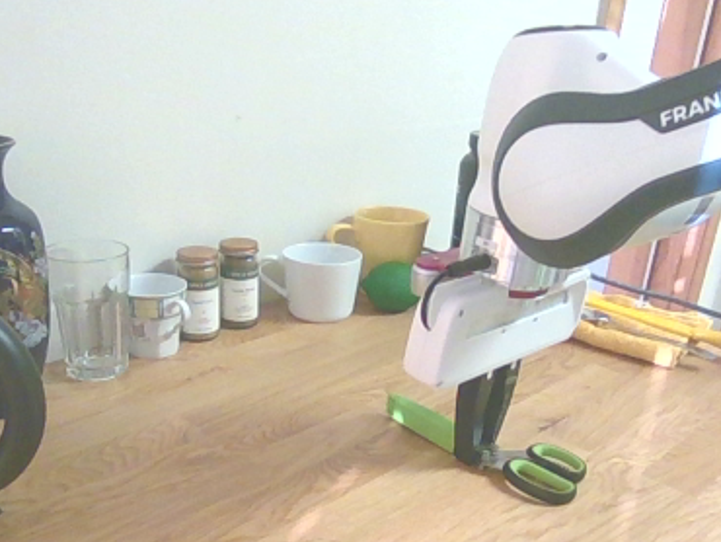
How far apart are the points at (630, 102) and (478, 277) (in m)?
0.198
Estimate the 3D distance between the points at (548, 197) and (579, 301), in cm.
26.3
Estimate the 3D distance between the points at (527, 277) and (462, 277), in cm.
4.9
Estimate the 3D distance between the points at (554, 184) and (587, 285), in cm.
25.8
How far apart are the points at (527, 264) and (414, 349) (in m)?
0.104
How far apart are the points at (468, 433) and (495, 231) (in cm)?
19.1
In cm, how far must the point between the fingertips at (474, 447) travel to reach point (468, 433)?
2.6
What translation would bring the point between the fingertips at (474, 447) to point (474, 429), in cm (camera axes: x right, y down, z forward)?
-0.6, -1.8, -2.8
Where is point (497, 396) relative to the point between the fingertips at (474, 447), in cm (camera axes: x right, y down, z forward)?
1.5, -4.7, -2.8
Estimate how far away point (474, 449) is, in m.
0.664
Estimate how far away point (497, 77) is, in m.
0.530
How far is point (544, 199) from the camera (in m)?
0.421
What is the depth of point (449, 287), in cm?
55.0
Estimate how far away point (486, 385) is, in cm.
62.8
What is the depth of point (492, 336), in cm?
59.0
